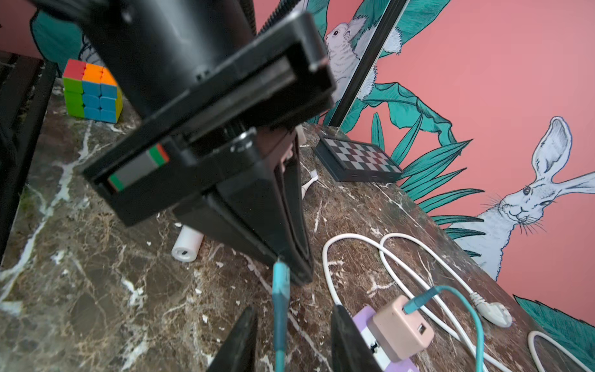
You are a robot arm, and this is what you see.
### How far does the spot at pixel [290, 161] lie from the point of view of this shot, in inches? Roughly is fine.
~5 in

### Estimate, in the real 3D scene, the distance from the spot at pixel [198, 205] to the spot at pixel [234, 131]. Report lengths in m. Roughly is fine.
~0.03 m

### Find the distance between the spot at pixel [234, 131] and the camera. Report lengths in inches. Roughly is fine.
~3 in

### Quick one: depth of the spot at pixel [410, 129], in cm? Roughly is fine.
~63 cm

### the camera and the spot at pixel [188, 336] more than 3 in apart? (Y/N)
Y

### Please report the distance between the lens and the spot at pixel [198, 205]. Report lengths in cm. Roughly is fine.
~8 cm

